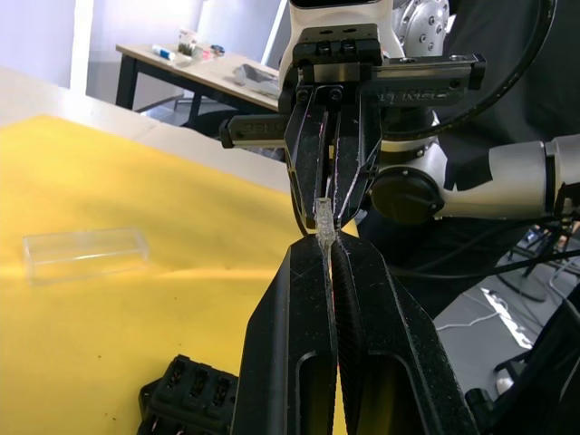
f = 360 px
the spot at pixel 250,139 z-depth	190 millimetres
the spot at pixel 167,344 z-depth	275 millimetres
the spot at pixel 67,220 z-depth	359 millimetres
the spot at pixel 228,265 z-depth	381 millimetres
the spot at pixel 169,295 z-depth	319 millimetres
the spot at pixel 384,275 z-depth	71 millimetres
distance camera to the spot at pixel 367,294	67 millimetres
